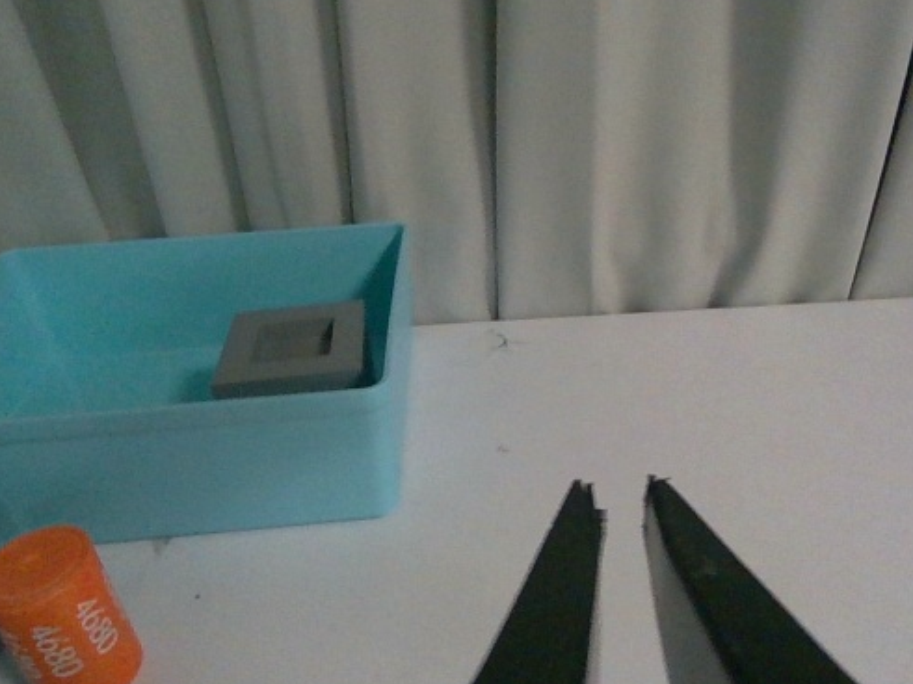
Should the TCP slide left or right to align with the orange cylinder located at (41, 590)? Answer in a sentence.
Horizontally, the orange cylinder located at (41, 590) is offset from the gripper to the left.
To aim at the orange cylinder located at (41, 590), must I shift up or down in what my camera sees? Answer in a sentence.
Pointing the TCP at the orange cylinder located at (41, 590) means moving it in the image down.
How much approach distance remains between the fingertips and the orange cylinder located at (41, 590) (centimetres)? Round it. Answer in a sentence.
The forward distance from the fingertips along the tool axis to the orange cylinder located at (41, 590) is 14 cm.
